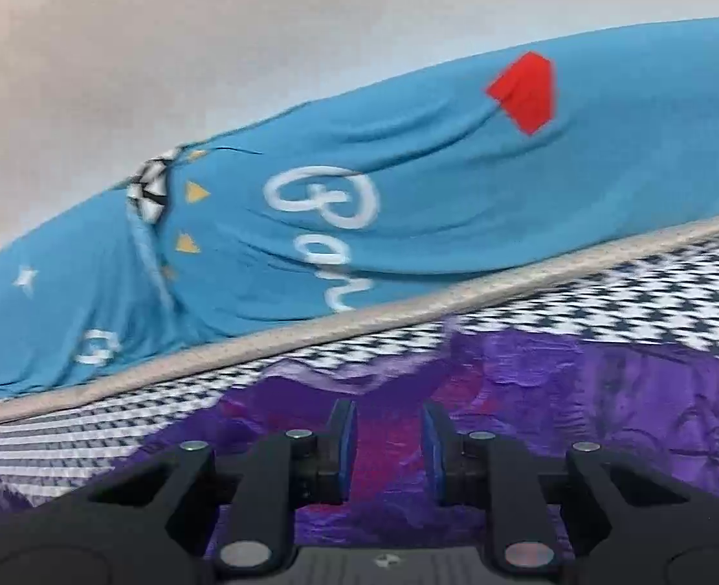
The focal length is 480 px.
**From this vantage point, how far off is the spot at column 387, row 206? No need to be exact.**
0.37 meters

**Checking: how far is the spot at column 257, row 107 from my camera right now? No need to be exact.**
0.44 meters

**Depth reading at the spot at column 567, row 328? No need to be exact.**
0.30 meters

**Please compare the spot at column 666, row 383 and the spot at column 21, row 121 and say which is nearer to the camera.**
The spot at column 666, row 383

